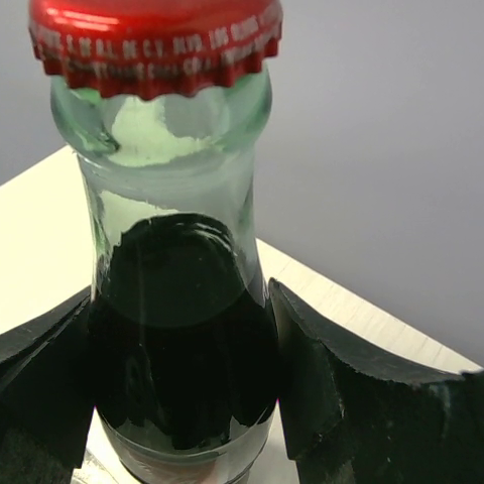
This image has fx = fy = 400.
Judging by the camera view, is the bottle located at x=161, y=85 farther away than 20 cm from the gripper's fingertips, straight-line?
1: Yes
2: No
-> 2: No
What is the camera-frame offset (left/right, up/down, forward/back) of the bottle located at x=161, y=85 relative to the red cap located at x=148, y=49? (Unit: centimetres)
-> Right by 0.2 cm, down by 0.4 cm, forward by 0.3 cm
